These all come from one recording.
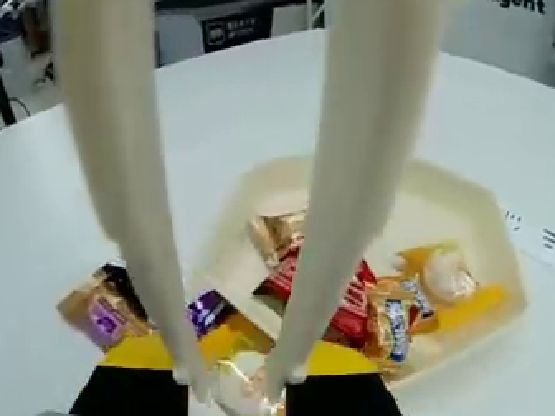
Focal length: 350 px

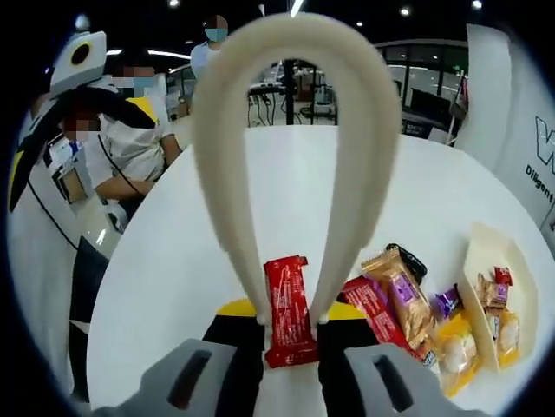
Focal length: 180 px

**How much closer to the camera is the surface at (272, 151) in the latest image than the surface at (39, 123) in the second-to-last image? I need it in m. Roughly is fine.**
0.13

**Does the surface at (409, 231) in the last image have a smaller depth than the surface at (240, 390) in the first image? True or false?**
false

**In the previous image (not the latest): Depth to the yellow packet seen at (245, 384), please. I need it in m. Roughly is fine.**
0.15

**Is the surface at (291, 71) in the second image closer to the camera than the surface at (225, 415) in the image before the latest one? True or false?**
false

